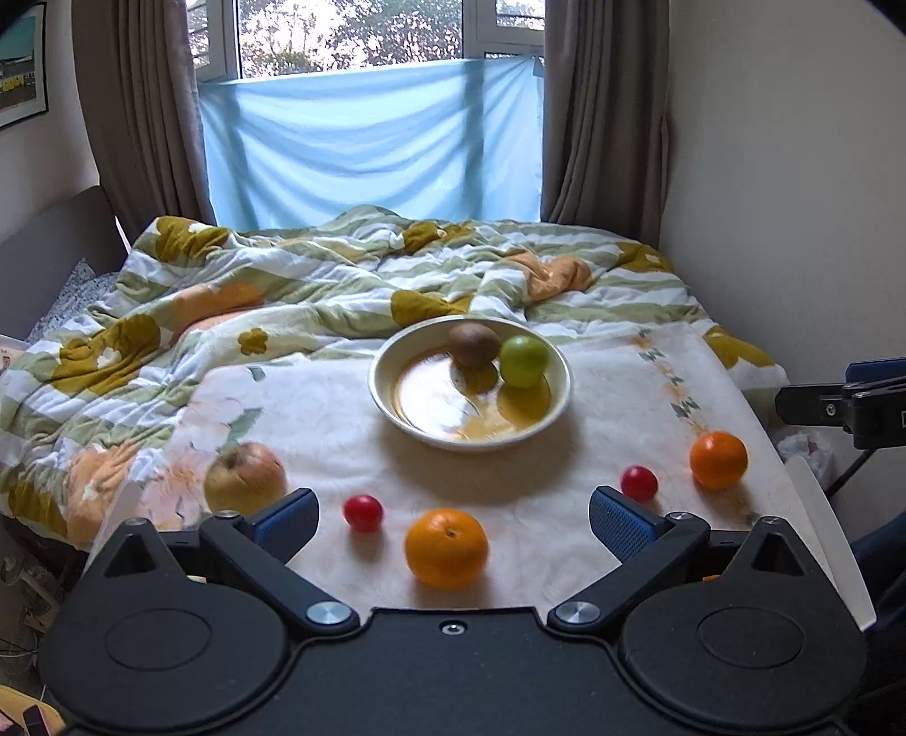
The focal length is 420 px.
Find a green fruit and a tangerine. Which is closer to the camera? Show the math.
Green fruit: pixel (524, 356), depth ~ 39.8 cm
Tangerine: pixel (445, 548), depth ~ 25.7 cm
Comparison: 25.7 < 39.8
Closer to the camera: tangerine
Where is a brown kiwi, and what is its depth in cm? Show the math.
Location: (473, 343)
Endpoints: (474, 322), (474, 367)
Size in the image = 367 - 322 = 45 px
True size ~ 4.9 cm
Distance = focal length * true size / size in the image = 420 * 4.9 / 45 = 45.7 cm
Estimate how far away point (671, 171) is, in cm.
113.8
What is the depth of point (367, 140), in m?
1.315
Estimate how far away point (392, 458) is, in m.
0.368
